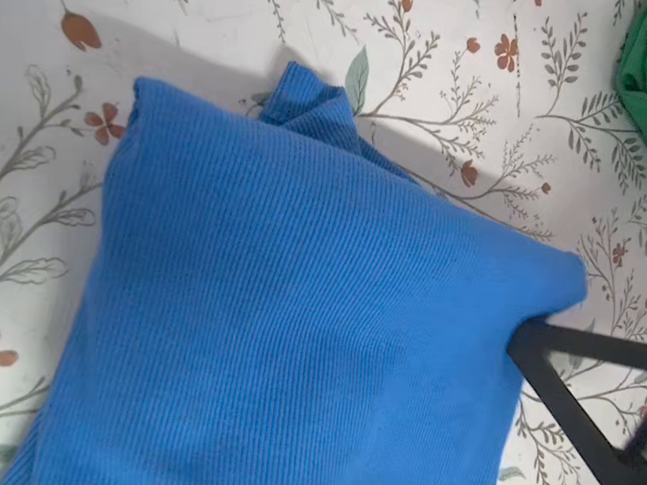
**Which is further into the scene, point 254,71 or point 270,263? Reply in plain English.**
As for point 254,71 and point 270,263, the farther away is point 254,71.

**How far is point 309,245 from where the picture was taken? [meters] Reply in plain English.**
The range from the camera to point 309,245 is 0.15 metres.

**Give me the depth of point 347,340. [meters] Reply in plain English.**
In this image, the depth of point 347,340 is roughly 0.17 metres.

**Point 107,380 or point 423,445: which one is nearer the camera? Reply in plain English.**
In this photo, of point 107,380 and point 423,445, the one closer to the camera is point 107,380.

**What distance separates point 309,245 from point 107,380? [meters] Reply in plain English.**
Measured point to point, point 309,245 and point 107,380 are 0.07 metres apart.

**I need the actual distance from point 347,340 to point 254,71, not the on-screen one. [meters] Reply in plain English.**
The direct distance between point 347,340 and point 254,71 works out to 0.10 metres.

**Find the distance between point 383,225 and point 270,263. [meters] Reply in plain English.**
Measured in 3D, the distance from point 383,225 to point 270,263 is 0.04 metres.

